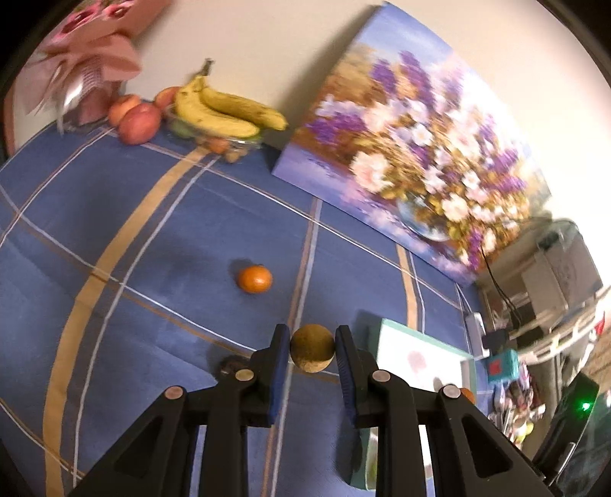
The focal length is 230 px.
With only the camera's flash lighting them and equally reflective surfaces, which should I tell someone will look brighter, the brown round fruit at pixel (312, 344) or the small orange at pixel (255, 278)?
the brown round fruit
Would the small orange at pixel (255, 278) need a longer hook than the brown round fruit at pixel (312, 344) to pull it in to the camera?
yes
